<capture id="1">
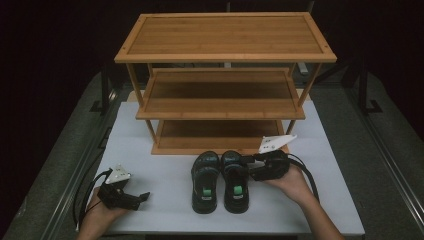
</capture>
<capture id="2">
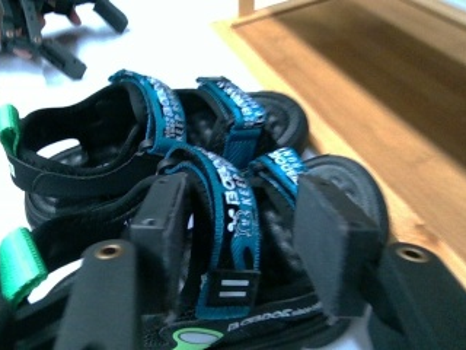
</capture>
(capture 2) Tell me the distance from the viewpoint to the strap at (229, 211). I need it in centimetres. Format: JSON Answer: {"estimate_cm": 10.8}
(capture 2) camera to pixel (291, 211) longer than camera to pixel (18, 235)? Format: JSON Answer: {"estimate": true}
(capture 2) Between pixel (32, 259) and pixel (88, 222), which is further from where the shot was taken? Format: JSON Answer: {"estimate": "pixel (88, 222)"}
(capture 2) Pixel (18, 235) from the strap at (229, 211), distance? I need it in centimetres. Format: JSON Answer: {"estimate_cm": 6.6}
